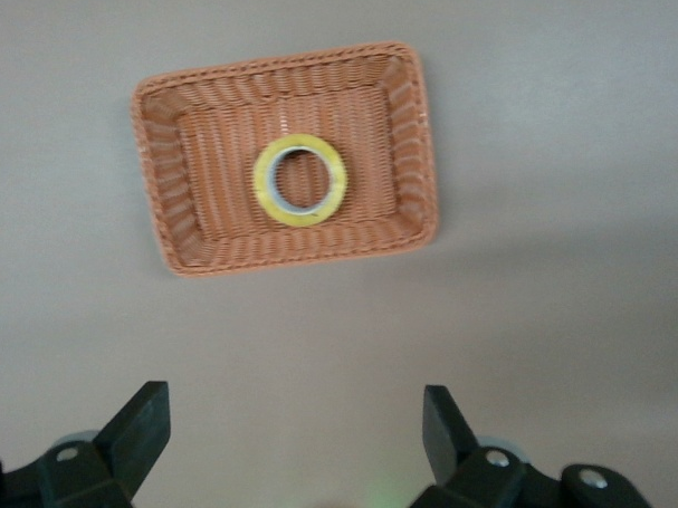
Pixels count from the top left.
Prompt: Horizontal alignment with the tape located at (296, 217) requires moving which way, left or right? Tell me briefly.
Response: Confirmed: left.

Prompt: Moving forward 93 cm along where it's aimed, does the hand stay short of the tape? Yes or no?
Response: No

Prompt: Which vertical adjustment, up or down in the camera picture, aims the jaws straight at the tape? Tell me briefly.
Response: Go up.

